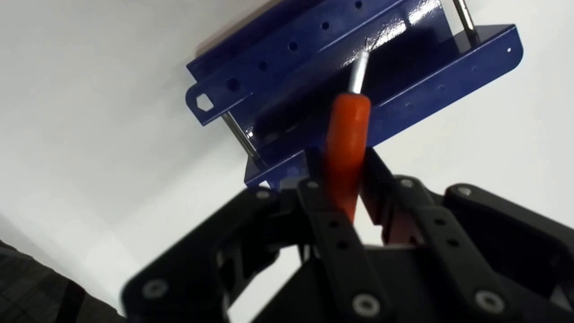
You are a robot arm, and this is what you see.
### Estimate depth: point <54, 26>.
~29.5 cm

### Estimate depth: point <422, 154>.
~38.5 cm

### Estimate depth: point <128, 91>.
~32.4 cm

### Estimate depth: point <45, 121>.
~32.7 cm

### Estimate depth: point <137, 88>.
~32.4 cm

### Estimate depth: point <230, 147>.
~35.9 cm

